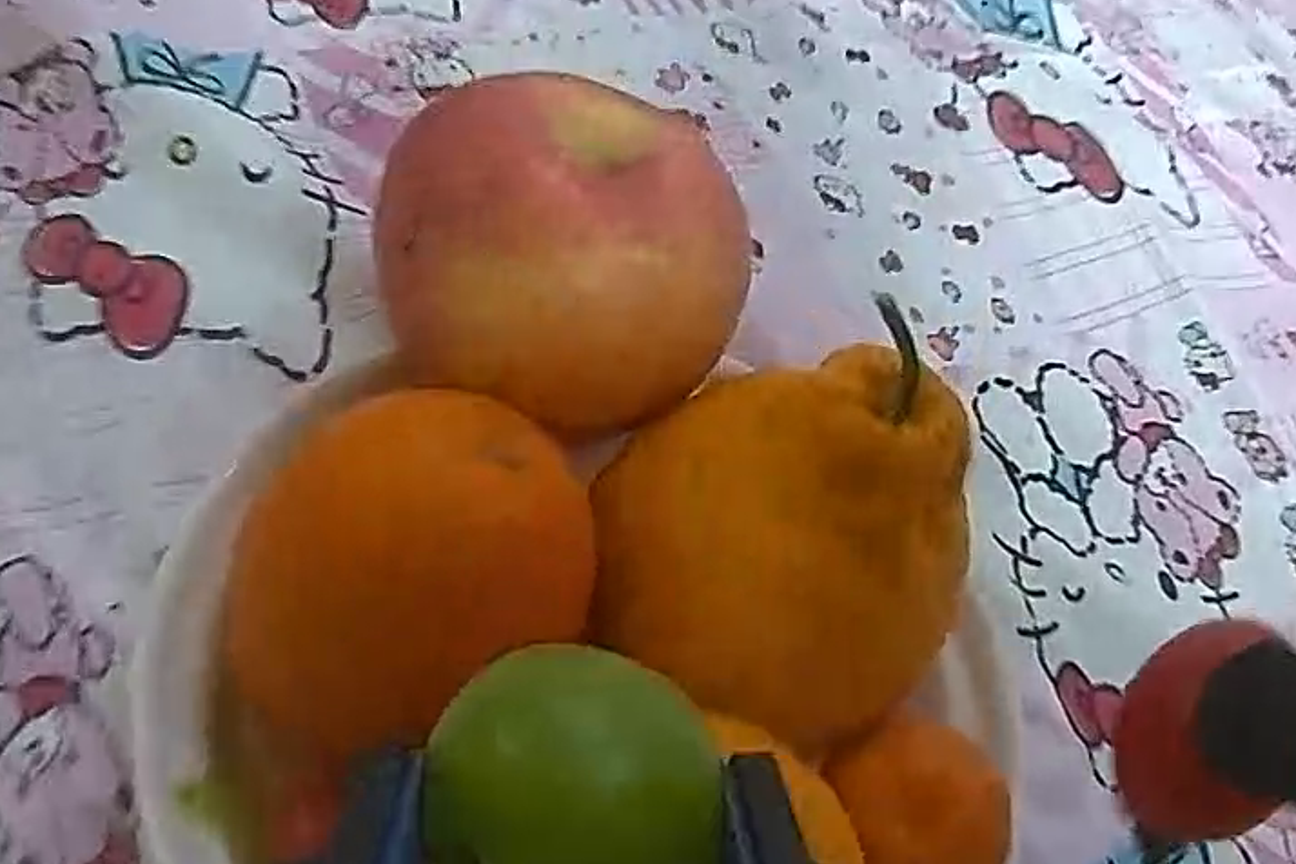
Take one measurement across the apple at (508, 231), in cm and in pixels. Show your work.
True span ≈ 8.0 cm
Edges: (379, 179), (739, 324)
Span in pixels = √((739 − 379)² + (324 − 179)²) = 388 px
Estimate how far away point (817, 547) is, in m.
0.202
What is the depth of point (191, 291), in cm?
28.7
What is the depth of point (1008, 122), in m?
0.376
